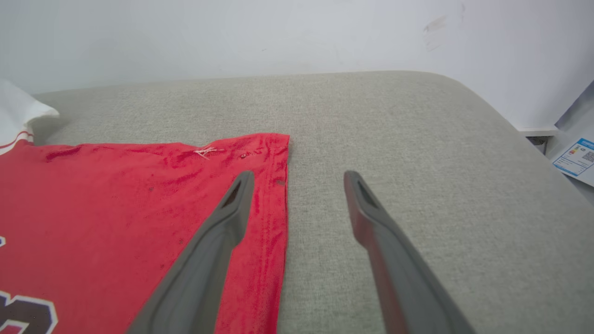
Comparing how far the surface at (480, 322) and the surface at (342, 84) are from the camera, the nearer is the surface at (480, 322).
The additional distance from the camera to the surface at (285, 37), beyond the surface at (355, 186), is 15.1 in.
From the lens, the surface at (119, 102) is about 12.2 in away.
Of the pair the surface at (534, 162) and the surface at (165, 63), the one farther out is the surface at (165, 63).
